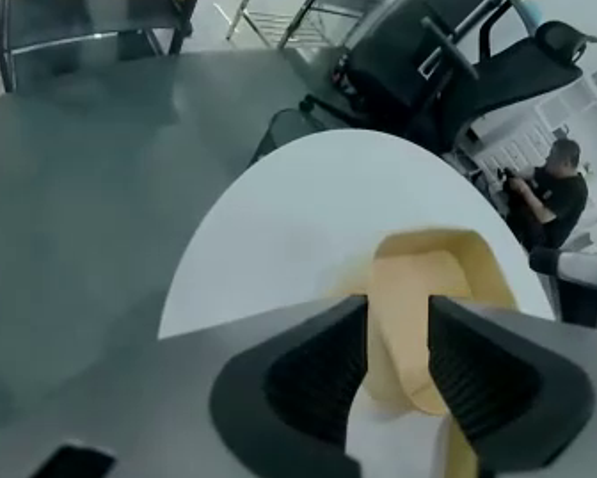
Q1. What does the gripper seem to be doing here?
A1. Reaching for a yellowish tray

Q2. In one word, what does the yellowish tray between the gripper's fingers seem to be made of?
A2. Plastic

Q3. Say the depth of the point at <254, 84>. Use cm. Answer in JSON.
A3. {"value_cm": 113.9}

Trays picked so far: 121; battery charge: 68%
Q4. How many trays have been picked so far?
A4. 121 trays

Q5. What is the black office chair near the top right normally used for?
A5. It is normally used for sitting on while working.

